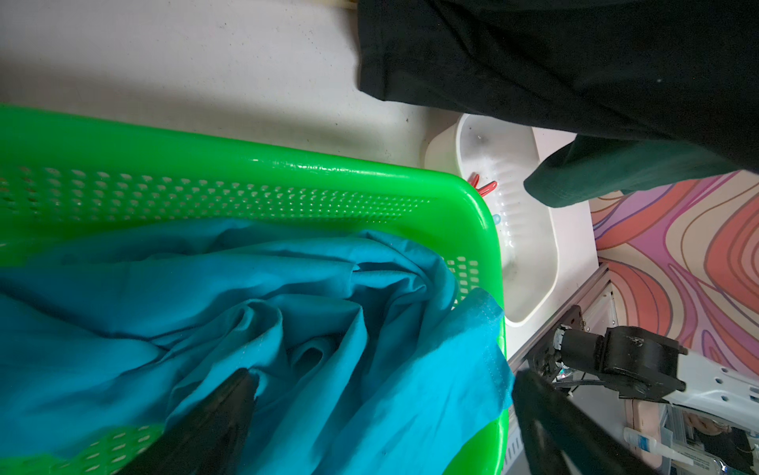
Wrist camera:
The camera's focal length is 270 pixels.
Q: sideways and vertical correction to aim the gripper at the green basket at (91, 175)?
A: left 122 millimeters and up 58 millimeters
Q: How far should the end effector advance along its axis to be level with the green basket?
A: 48 millimeters
